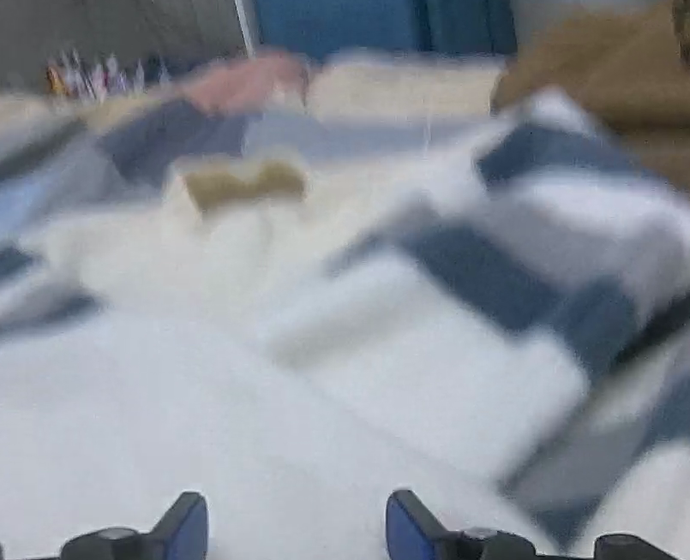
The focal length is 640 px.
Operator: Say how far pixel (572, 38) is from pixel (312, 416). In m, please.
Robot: 0.607 m
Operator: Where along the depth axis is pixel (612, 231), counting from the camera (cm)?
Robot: 24.4 cm
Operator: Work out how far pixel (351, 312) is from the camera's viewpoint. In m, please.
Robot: 0.244 m
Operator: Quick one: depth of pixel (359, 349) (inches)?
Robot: 9.4 in
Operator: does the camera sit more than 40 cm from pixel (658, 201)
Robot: no
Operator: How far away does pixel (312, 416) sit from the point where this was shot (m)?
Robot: 0.211 m
